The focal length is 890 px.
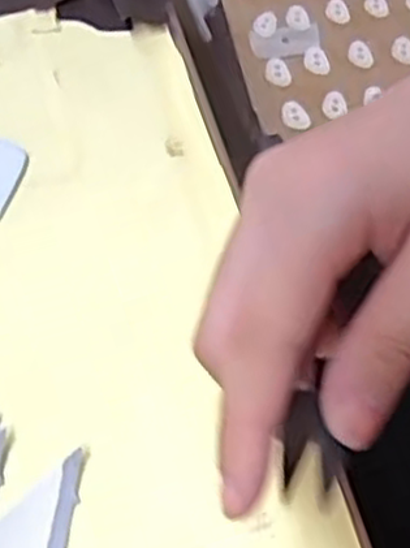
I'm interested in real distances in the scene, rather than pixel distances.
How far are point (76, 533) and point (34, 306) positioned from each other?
0.276ft

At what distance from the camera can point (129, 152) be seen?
14.22 inches

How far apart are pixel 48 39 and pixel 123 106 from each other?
54 mm

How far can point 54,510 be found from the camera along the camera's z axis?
29.7 cm

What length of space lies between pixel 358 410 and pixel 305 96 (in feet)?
1.445

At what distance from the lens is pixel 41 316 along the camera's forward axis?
13.20 inches

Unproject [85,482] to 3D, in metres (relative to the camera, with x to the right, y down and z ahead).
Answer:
(-0.040, 0.069, 0.307)

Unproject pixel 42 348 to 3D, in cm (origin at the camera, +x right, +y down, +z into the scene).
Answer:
(-6.0, 2.7, 33.1)

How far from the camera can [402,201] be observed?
226 millimetres

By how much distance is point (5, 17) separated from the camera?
1.297 feet

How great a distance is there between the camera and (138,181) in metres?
0.356

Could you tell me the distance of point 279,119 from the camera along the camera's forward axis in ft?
2.077

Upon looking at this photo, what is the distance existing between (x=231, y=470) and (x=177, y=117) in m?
0.185

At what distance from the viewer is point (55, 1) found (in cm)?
39.8

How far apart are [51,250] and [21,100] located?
0.076 meters

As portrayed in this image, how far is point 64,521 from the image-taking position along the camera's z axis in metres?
0.299

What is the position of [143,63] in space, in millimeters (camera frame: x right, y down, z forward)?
(-27, -92, 381)

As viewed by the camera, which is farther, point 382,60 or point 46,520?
point 382,60
